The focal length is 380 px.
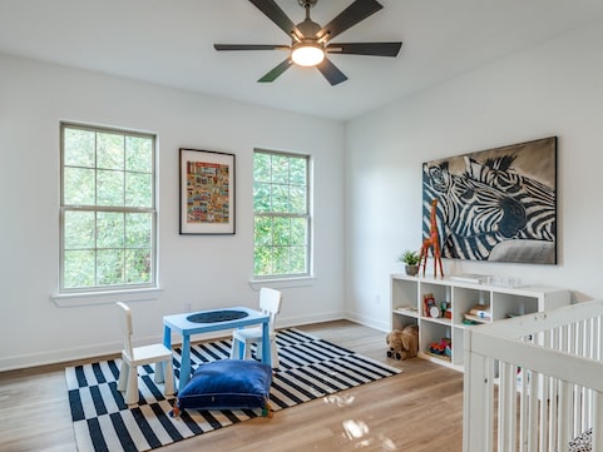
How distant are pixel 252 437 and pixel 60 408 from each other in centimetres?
138

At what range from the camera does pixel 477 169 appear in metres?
3.59

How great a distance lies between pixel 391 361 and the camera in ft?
11.6

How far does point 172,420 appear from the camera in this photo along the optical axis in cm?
238

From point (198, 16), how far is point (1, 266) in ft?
8.59

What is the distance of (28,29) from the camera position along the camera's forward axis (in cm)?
284

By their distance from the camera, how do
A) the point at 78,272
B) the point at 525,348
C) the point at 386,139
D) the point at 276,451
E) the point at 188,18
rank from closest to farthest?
1. the point at 525,348
2. the point at 276,451
3. the point at 188,18
4. the point at 78,272
5. the point at 386,139

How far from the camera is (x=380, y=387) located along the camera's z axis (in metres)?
2.95

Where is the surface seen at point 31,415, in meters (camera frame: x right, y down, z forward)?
(-1.77, 1.24, 2.44)

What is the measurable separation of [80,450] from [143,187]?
2526 mm

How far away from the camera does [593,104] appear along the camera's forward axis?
2868 mm

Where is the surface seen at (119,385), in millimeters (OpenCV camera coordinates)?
(-1353, 1186, 2781)

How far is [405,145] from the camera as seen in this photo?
437 cm

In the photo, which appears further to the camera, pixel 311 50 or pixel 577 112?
pixel 577 112

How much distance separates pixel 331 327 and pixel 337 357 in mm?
1136

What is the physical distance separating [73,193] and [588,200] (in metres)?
4.33

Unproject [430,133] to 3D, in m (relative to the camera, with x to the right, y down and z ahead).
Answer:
(1.36, -0.97, 4.08)

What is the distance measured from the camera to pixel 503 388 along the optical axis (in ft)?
4.22

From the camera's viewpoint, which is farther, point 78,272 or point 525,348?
point 78,272

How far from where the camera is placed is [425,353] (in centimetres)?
365

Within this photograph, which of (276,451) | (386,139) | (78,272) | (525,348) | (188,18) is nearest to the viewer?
(525,348)

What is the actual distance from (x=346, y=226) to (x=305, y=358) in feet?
7.20

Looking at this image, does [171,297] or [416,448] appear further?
[171,297]
